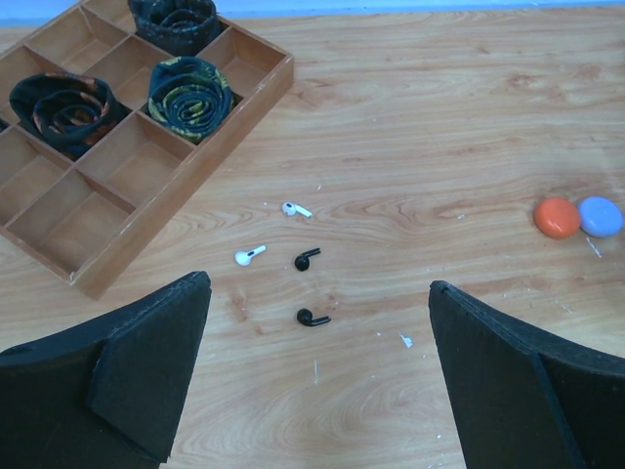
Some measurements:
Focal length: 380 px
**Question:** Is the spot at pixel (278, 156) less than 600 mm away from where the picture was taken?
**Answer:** Yes

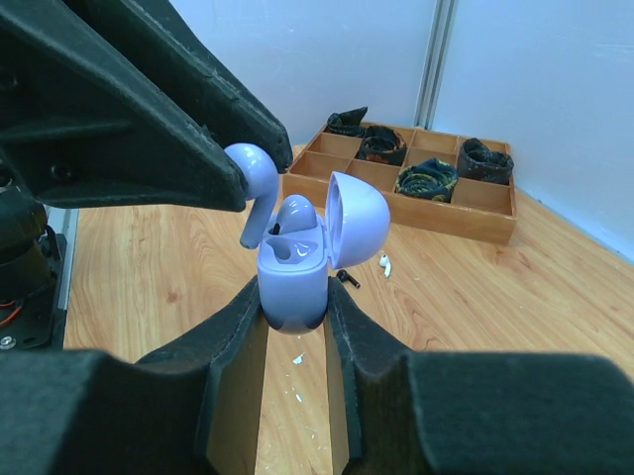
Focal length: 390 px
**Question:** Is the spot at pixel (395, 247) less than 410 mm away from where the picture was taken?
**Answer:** No

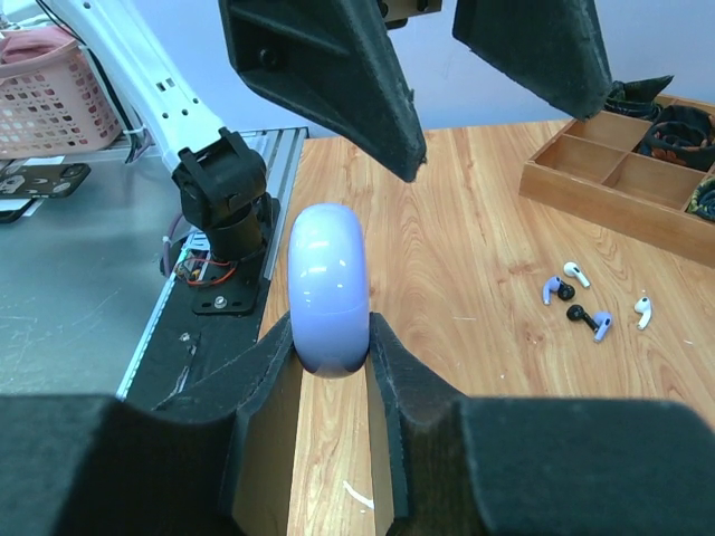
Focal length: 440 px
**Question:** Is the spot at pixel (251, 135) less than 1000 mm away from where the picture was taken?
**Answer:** Yes

